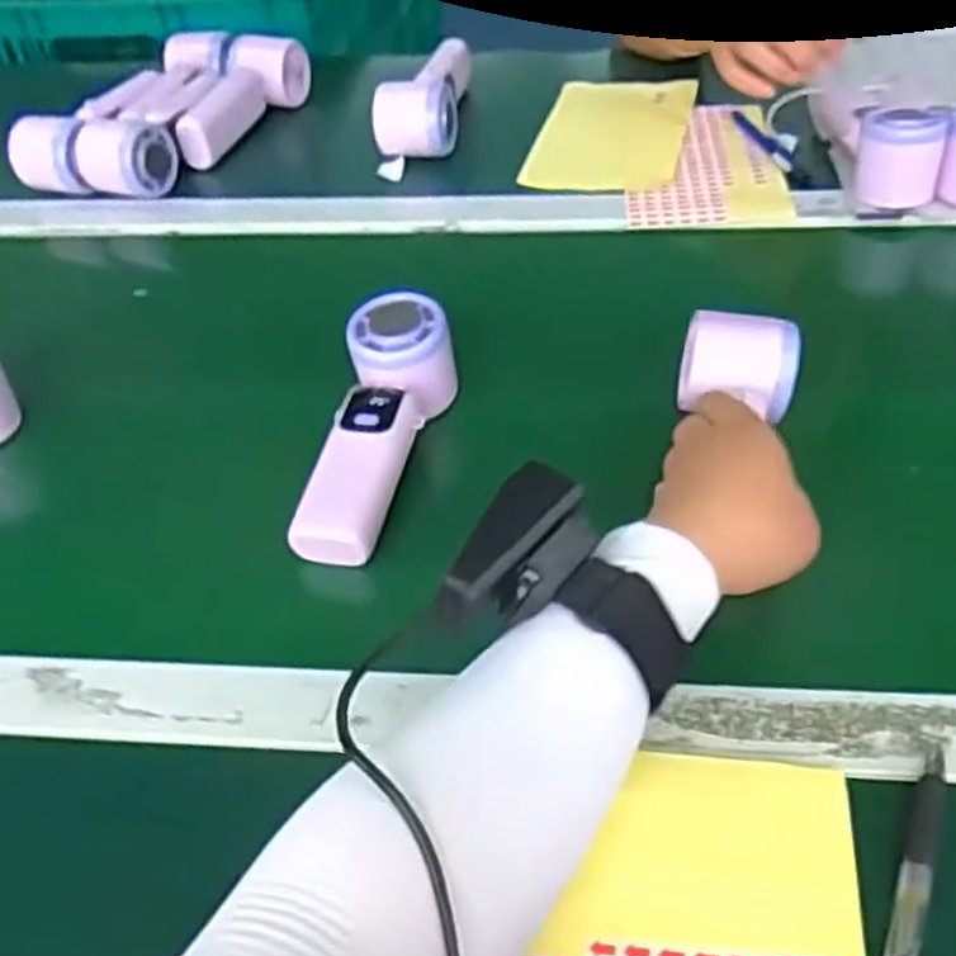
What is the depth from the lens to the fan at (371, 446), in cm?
52.3
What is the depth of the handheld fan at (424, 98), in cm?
83.0
